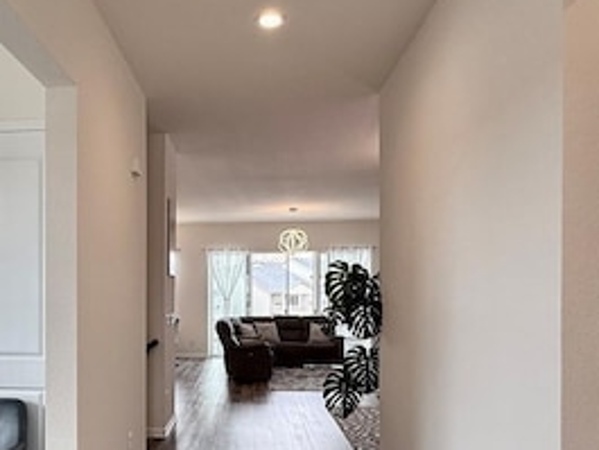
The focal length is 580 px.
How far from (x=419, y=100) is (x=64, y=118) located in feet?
6.58

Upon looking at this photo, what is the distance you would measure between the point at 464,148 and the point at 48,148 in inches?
75.4

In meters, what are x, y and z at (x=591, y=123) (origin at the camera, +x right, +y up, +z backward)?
(0.82, 0.28, -1.99)

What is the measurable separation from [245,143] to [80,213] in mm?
3428

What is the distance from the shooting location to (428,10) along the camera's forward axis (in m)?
3.43

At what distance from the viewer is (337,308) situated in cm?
433

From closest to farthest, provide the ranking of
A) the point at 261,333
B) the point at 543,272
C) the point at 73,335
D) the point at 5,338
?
1. the point at 543,272
2. the point at 73,335
3. the point at 5,338
4. the point at 261,333

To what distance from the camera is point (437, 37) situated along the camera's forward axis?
10.8 feet

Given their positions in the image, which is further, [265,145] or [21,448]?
[265,145]

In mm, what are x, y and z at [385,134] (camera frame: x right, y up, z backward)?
(550, 618, -4522)

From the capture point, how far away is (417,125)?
3656 millimetres

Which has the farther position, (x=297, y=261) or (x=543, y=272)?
(x=297, y=261)

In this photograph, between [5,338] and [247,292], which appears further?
[247,292]

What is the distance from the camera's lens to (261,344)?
9.10 m

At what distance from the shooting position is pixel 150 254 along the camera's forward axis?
16.9 ft

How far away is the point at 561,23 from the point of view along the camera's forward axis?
6.68 ft

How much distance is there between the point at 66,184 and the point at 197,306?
9.98 m

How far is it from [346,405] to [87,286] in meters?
2.35

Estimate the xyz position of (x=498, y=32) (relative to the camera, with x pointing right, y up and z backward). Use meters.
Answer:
(0.71, 0.71, -2.52)

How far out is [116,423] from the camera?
329 cm

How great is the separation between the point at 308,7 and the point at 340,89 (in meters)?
1.30

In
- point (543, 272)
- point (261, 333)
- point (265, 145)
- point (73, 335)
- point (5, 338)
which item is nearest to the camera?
point (543, 272)

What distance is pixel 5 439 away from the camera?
285 centimetres
